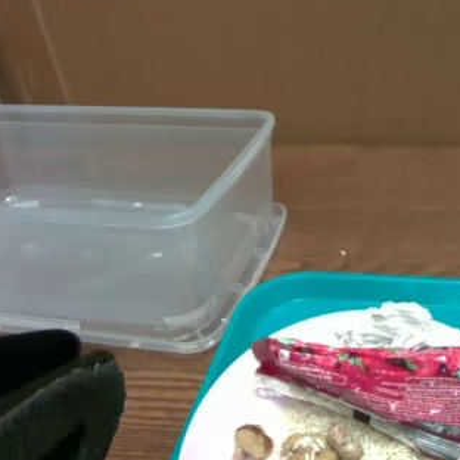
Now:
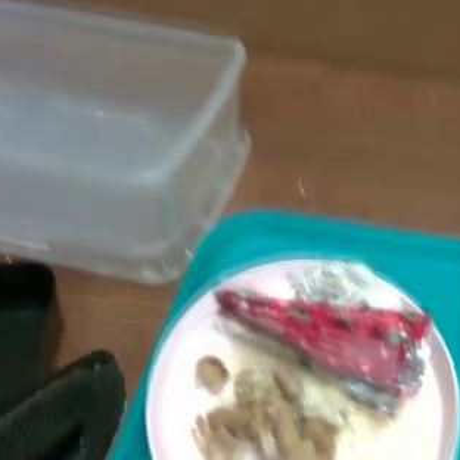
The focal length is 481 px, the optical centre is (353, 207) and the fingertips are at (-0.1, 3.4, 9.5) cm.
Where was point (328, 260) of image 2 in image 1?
[377, 305]
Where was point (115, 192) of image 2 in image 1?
[146, 243]
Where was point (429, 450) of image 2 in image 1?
out of view
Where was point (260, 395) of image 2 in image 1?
out of view
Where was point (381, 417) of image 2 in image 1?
out of view
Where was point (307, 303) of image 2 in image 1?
[357, 347]
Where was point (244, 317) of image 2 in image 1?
[286, 370]
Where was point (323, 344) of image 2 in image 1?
[380, 389]
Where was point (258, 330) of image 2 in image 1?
[304, 384]
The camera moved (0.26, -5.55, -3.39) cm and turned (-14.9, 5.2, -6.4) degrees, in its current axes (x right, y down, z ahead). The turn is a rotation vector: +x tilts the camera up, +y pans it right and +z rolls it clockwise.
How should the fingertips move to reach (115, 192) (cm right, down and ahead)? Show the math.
In image 1: (146, 243)
Lens distortion: small
Corrected for the turn = (146, 243) rotated by (14.9, -5.2, 6.4) degrees = (91, 88)
Parallax in y = 88 - 192 = -104 px
Pixels from centre = 88 - 207 = -119 px
Depth = (focal length * move down - pixels from centre * move ahead) / parallax = (481 * (-5.55) - (-119) * (-3.39)) / (-104) = (-2669.55 - 403.41) / (-104) = -3072.96 / (-104) = 29.5 cm
Right of the camera = (x - centre x) * depth / focal length = (115 - 353) * 29.5 / 481 = -14.6 cm
Down from the camera = (y - centre y) * depth / focal length = (192 - 207) * 29.5 / 481 = -0.9 cm
Offset = (right, down, depth) - fingertips = (-14.6, -0.9, 29.5) - (-0.1, 3.4, 9.5) = (-14.5, -4.3, 20.0) cm
If I closed now, would that point be between the fingertips? no
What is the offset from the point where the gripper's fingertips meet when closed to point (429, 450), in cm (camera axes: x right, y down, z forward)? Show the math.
In image 1: out of view, so can't triangulate
Estimated depth: about 28.1 cm
Right of the camera = (x - centre x) * depth / focal length = (429 - 353) * 28.1 / 481 = 4.4 cm
Down from the camera = (y - centre y) * depth / focal length = (450 - 207) * 28.1 / 481 = 14.2 cm
Offset = (right, down, depth) - fingertips = (4.4, 14.2, 28.1) - (-0.1, 3.4, 9.5) = (4.5, 10.8, 18.6) cm
If I closed now, would that point be between the fingertips? no
